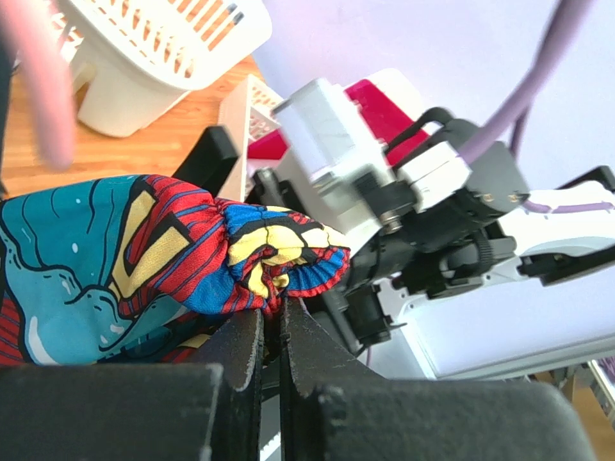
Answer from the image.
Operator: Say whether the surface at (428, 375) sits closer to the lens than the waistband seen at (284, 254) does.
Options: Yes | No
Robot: No
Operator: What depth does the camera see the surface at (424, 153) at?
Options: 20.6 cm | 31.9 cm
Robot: 20.6 cm
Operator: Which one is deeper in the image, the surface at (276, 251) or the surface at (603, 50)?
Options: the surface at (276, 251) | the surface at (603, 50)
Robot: the surface at (603, 50)
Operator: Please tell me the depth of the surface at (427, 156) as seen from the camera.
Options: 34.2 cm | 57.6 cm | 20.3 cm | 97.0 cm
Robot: 20.3 cm
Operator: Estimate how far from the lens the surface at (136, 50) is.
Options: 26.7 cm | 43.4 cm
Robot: 43.4 cm
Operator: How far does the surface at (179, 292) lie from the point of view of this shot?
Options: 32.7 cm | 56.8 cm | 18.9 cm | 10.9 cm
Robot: 10.9 cm
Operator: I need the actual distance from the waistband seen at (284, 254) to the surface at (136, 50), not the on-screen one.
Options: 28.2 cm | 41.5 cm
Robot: 41.5 cm
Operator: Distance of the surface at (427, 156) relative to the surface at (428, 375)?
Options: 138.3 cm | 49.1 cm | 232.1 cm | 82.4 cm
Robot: 82.4 cm
